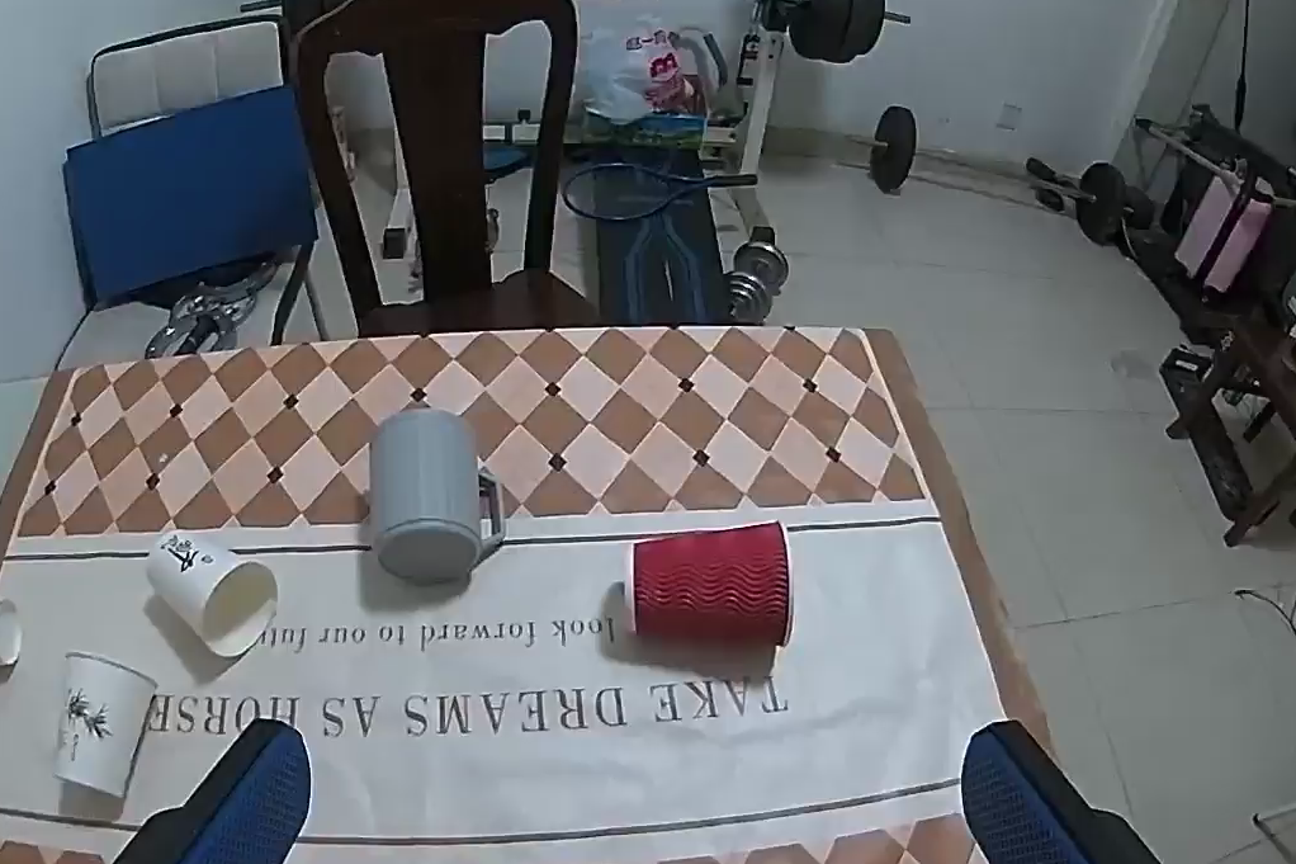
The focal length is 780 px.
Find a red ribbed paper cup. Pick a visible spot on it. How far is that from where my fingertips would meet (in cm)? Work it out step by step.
Where the fingertips would meet: at (643, 714), depth ≈ 12.9 cm
Red ribbed paper cup: at (713, 594), depth ≈ 49.1 cm
Ahead = object depth − fingertip depth = 49.1 − 12.9 = 36.2 cm
Right of the fingertips ≈ 4.7 cm
Down from the fingertips ≈ 2.3 cm
Straight-line distance = √(ahead² + right² + down²) = √(36.2² + 4.7² + 2.3²) = 36.6 cm
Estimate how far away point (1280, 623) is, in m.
1.426
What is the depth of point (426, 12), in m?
0.898
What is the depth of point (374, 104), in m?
2.111
